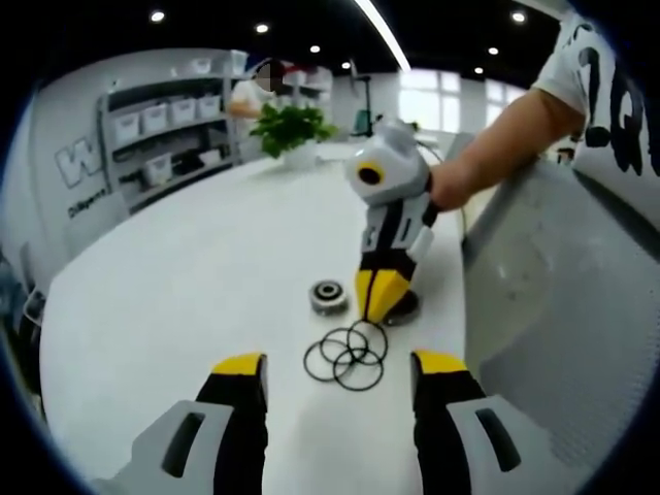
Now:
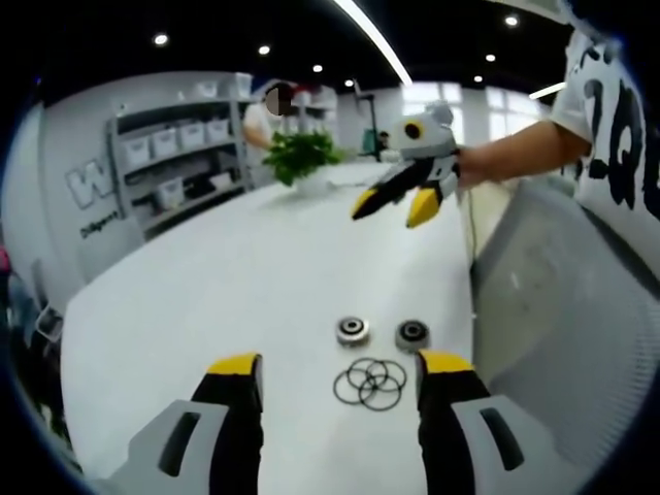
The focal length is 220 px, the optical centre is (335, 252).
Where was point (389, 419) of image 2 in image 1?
[369, 400]
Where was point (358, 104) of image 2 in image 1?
[353, 85]
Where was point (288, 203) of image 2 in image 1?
[274, 176]
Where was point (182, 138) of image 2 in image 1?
[172, 114]
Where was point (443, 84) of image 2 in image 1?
[443, 72]
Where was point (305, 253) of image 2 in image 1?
[286, 220]
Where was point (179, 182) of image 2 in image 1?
[168, 158]
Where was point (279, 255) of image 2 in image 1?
[260, 222]
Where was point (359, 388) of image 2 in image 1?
[333, 362]
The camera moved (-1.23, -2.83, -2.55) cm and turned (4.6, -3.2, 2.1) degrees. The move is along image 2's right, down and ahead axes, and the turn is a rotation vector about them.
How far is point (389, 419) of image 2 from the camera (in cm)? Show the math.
Same point in image 1: (369, 400)
Lens distortion: too large to triangulate
Estimated depth ≈ 15.9 cm
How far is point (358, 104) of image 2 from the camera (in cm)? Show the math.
Same point in image 1: (353, 85)
Lens distortion: too large to triangulate
Estimated depth ≈ 181.3 cm
